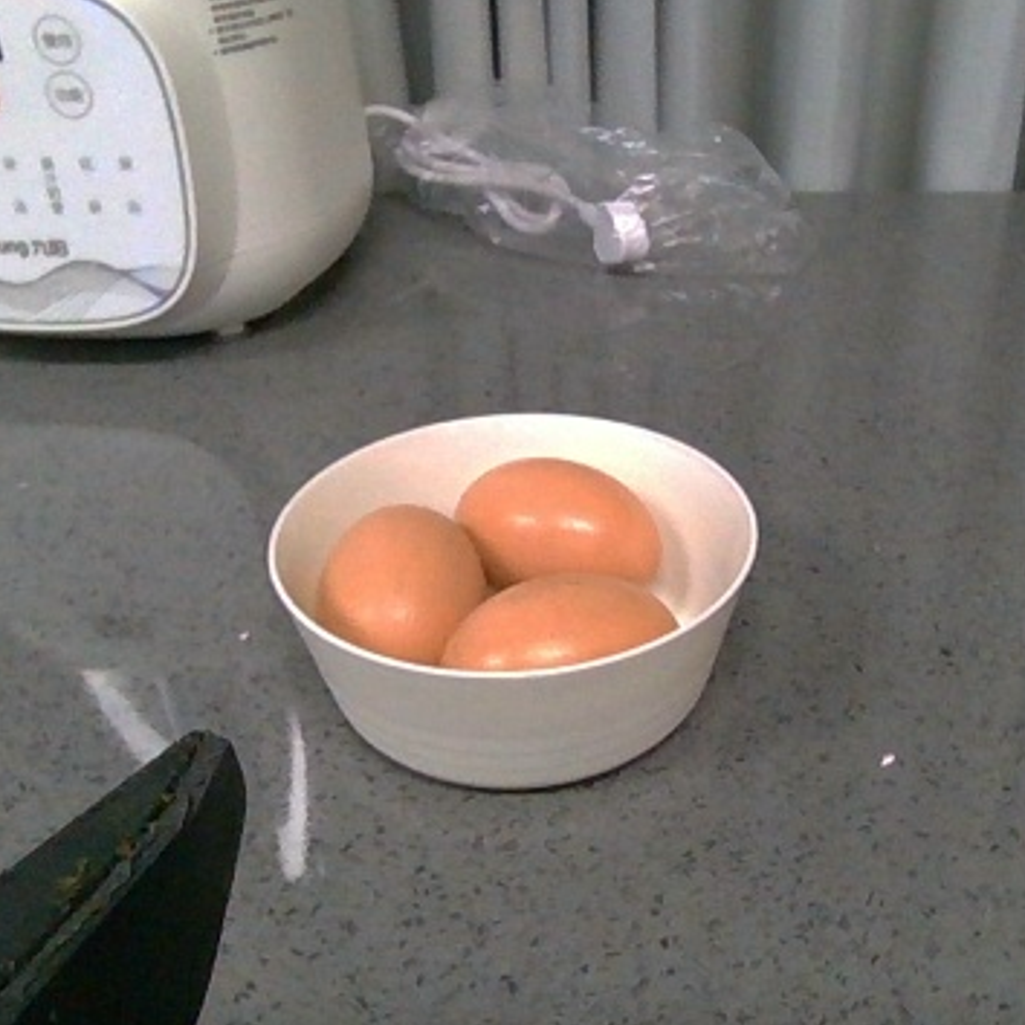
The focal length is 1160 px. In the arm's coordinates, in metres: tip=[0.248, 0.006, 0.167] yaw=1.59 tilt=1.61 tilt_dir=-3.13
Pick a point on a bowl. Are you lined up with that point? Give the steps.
Bowl: at (516, 696)
Going straight down, the gripper lands: below the image
Gap right in the image ≈ -0.027 m
Gap up in the image ≈ 0.115 m
Image right, in the arm's axes = (cos(yaw), sin(yaw)) = (cos(1.59), sin(1.59)) = (-0.019, 1.000)
Image up, in the arm's axes = (-sin(yaw), cos(yaw)) = (-1.000, -0.019)
Move = gap right × image right + gap up × image up = -0.027 × (-0.019, 1.000) + 0.115 × (-1.000, -0.019) = (-0.114, -0.029) m
Target = tip + move = (0.248, 0.006) + (-0.114, -0.029) = (0.134, -0.023) m
Distance to move = √((-0.114)² + (-0.029)²) = 0.118 m
Lined up (within 0.02 m)? 0.118 ≥ 0.02, so no
